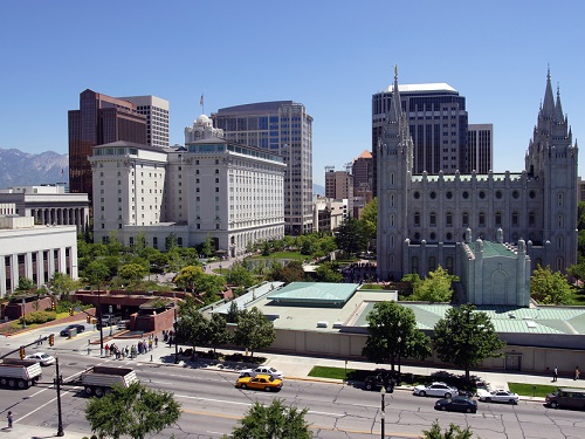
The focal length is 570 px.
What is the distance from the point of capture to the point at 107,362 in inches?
2077

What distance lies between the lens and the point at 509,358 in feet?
161

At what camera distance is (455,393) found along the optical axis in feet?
138

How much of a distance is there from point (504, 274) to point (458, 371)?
17.6 metres

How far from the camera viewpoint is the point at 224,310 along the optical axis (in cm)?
6118

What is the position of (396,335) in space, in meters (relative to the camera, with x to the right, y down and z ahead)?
(8.41, 9.41, 46.29)

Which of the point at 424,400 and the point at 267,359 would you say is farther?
the point at 267,359

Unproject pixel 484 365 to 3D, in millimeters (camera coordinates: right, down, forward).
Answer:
(16806, 12776, 49565)

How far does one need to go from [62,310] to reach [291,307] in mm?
30790

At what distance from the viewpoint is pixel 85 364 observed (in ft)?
169

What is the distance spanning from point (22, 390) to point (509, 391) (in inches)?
1465

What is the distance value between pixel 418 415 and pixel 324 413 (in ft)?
20.8

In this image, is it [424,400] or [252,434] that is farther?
[424,400]

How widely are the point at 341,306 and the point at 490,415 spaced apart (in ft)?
96.0

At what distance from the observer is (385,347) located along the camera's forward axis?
1802 inches

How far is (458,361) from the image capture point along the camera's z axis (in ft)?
147

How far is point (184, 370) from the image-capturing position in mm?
49985

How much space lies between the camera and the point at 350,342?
174 ft

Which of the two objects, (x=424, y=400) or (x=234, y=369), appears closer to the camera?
(x=424, y=400)

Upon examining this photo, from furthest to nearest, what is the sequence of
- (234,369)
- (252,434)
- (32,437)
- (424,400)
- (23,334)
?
1. (23,334)
2. (234,369)
3. (424,400)
4. (32,437)
5. (252,434)

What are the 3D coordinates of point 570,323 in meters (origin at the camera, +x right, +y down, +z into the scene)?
(26.03, 9.77, 52.98)

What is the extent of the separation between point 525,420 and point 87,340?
146ft

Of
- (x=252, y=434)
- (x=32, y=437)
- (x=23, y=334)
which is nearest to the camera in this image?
(x=252, y=434)
